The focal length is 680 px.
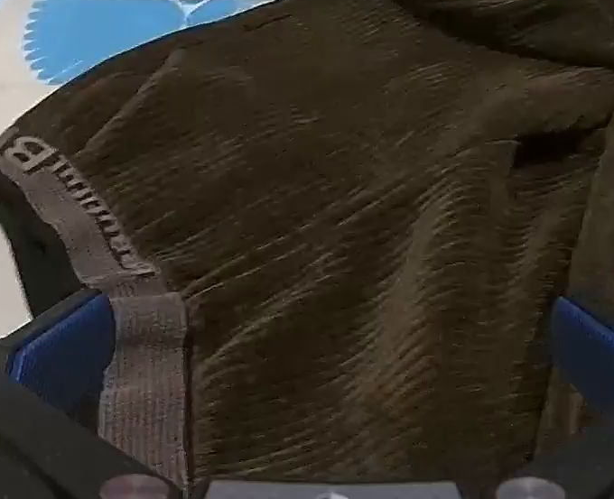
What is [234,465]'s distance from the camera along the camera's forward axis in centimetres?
26.1

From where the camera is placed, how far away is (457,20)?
1.533 feet

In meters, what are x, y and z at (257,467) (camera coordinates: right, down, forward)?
(-0.020, 0.089, 0.261)

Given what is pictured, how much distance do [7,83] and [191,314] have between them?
9.90 inches

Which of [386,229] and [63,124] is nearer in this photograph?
[386,229]

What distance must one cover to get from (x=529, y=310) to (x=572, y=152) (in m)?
0.140

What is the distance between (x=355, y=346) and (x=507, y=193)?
0.128 metres

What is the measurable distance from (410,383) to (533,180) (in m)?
0.179

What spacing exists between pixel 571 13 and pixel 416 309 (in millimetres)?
308

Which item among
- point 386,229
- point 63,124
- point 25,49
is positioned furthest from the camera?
point 25,49

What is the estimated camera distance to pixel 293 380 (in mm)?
282

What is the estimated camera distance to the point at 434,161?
1.144 feet

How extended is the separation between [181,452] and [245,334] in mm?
60

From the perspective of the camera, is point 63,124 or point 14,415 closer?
point 14,415

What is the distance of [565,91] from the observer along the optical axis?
40.1 centimetres

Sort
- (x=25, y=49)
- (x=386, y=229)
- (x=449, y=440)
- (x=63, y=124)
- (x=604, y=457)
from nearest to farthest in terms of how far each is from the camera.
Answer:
(x=604, y=457) < (x=449, y=440) < (x=386, y=229) < (x=63, y=124) < (x=25, y=49)

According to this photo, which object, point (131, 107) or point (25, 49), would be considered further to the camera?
point (25, 49)

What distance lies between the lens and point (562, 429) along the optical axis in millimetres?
248

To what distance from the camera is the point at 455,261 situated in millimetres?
293

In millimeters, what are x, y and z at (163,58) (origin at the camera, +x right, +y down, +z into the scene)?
(-97, -125, 427)

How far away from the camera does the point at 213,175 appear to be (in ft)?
1.198

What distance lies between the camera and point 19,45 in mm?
459

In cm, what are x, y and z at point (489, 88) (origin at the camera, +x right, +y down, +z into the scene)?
(12.2, -10.5, 42.5)
